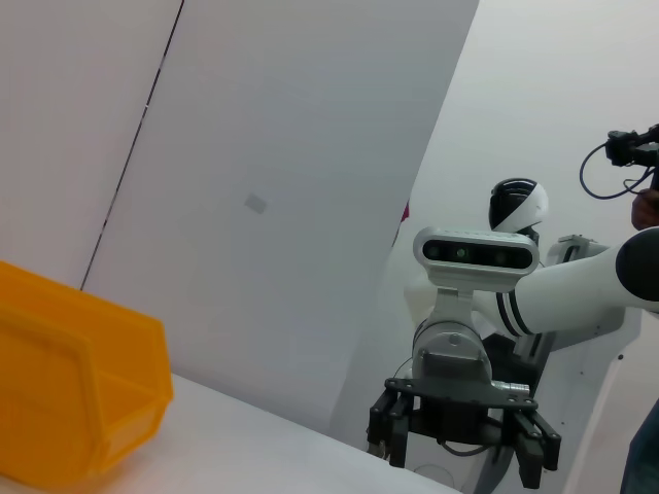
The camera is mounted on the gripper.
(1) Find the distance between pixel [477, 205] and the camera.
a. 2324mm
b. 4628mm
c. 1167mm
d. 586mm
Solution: a
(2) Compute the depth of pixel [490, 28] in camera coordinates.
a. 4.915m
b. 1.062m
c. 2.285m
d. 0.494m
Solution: c
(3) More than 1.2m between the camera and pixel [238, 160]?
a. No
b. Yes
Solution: a
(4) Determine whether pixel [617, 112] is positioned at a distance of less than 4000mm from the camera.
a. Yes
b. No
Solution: a
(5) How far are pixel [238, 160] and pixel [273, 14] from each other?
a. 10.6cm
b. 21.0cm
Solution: b
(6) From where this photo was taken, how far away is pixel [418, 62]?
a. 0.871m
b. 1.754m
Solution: a
